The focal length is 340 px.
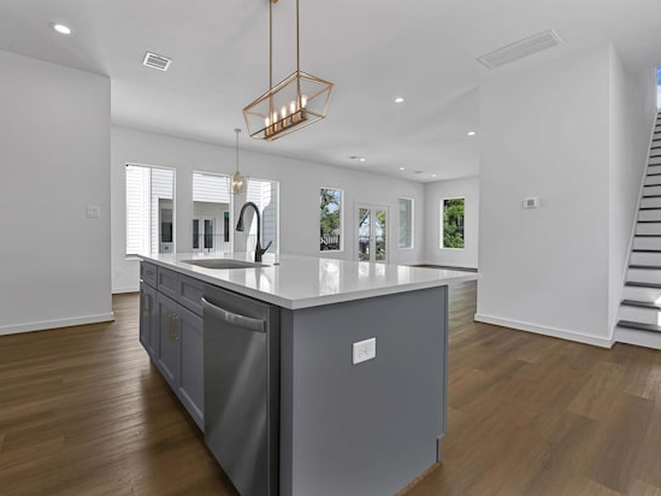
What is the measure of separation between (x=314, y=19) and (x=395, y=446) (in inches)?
121

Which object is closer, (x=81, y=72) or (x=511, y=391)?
(x=511, y=391)

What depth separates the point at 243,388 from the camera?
1.26 meters

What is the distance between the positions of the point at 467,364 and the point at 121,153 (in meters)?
6.05

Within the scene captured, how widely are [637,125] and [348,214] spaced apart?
19.5 ft

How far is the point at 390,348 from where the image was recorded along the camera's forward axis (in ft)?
4.51

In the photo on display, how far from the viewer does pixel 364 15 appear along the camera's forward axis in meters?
2.81

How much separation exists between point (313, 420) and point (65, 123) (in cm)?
420

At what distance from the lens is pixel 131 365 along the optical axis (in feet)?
8.60

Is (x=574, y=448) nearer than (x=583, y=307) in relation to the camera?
Yes

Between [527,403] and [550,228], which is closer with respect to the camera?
[527,403]

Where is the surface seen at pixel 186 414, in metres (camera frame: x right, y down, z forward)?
(-0.85, 0.97, 1.95)

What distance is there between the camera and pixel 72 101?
11.8 ft

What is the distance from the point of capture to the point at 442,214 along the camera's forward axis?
11408mm

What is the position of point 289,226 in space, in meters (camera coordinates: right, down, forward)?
(-0.98, -0.49, 7.94)

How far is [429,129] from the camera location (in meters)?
5.98

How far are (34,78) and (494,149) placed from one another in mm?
5024

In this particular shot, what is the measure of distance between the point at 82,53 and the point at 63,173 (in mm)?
1255

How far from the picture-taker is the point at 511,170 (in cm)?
390

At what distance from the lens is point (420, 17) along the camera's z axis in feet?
9.44

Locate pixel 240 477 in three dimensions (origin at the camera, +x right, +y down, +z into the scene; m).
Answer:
(-0.35, 0.88, 1.30)

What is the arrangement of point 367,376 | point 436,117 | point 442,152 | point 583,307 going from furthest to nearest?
point 442,152
point 436,117
point 583,307
point 367,376

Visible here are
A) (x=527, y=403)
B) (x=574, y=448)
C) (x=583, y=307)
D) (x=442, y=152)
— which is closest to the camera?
(x=574, y=448)
